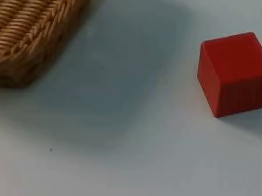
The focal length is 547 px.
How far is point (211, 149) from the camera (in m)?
0.462
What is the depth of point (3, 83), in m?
0.494
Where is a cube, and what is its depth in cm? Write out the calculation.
Pixel: (236, 74)
Opposite edges: (227, 36), (244, 112)
Apparent span = √((244 − 227)² + (112 − 36)²) = 78 px
Physical span ≈ 6.9 cm
Depth = focal length × physical span / apparent span = 547 × 6.9 / 78 = 48.4 cm
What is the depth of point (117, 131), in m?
0.472
